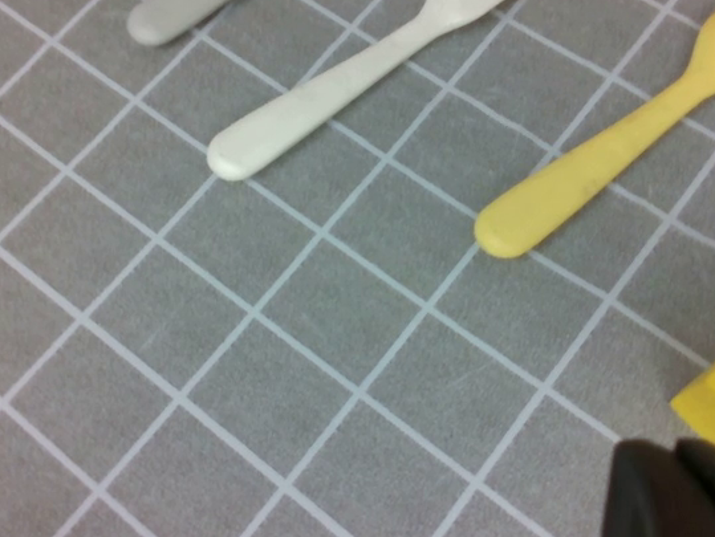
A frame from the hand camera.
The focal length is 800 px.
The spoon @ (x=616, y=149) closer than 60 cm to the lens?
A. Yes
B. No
A. Yes
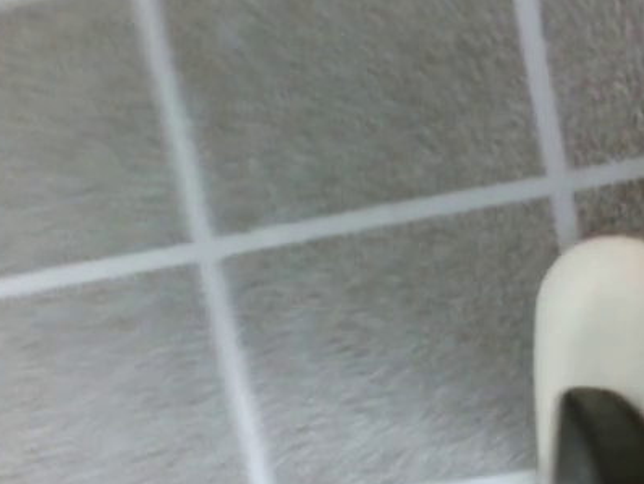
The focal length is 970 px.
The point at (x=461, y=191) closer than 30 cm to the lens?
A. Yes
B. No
A. Yes
